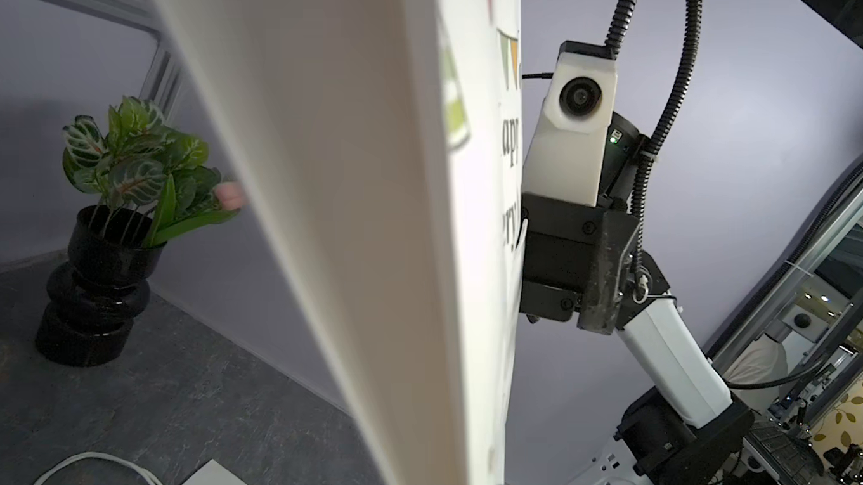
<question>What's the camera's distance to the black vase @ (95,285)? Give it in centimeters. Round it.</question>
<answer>52 centimeters</answer>
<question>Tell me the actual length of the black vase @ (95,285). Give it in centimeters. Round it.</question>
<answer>20 centimeters</answer>
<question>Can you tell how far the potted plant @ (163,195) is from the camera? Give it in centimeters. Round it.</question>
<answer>52 centimeters</answer>
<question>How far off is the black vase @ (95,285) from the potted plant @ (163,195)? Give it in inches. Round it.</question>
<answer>5 inches</answer>
